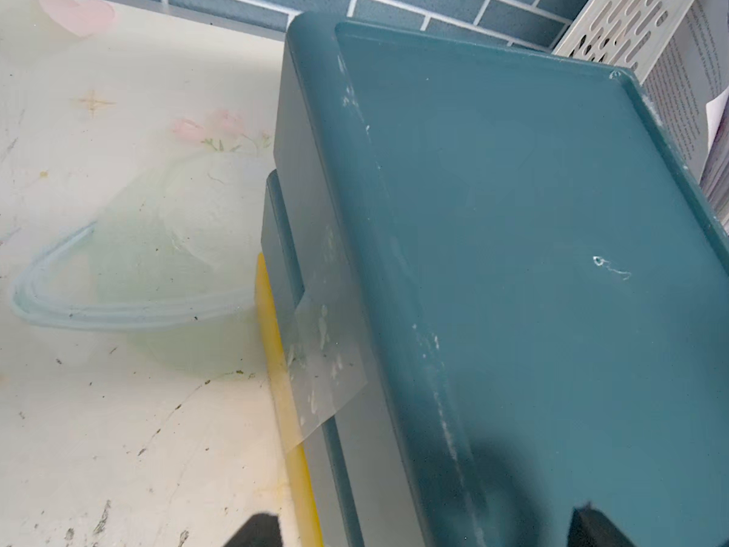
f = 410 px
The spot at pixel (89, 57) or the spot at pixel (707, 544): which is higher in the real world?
The spot at pixel (707, 544)
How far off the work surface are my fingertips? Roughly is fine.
0.23 meters
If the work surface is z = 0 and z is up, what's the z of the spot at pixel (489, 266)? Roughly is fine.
0.23 meters
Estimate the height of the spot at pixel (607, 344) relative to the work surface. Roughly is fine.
0.23 meters
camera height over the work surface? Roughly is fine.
0.33 meters
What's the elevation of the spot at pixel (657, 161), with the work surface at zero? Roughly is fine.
0.23 meters
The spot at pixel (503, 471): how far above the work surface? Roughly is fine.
0.23 meters
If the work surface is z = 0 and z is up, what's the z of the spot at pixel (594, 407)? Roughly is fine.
0.23 meters
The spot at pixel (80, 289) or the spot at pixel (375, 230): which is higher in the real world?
The spot at pixel (375, 230)
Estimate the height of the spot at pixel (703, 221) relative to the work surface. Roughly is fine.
0.23 meters
